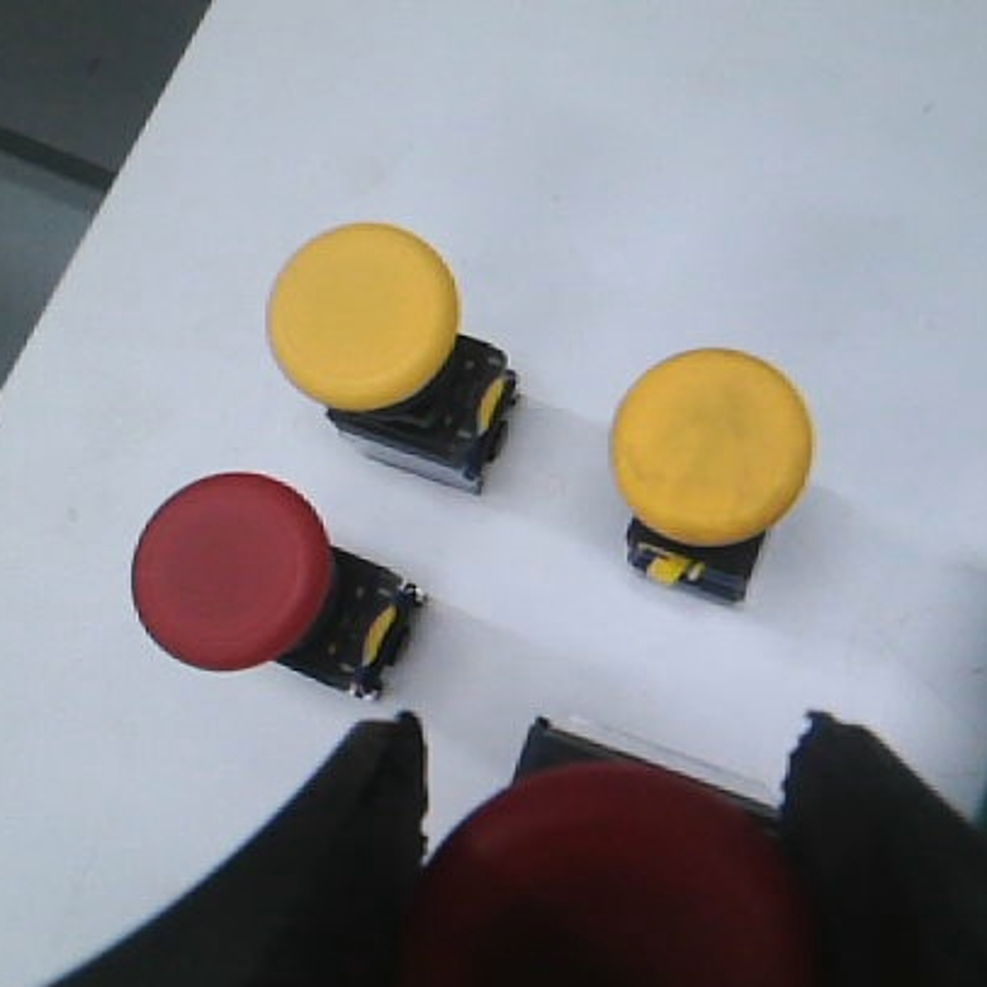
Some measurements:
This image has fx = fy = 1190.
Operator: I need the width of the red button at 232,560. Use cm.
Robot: approx. 4cm
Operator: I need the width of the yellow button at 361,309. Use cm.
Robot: approx. 4cm
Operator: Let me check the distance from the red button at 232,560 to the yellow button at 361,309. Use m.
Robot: approx. 0.05m
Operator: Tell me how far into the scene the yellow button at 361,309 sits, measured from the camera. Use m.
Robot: approx. 0.24m
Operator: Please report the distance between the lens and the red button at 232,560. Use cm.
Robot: approx. 23cm
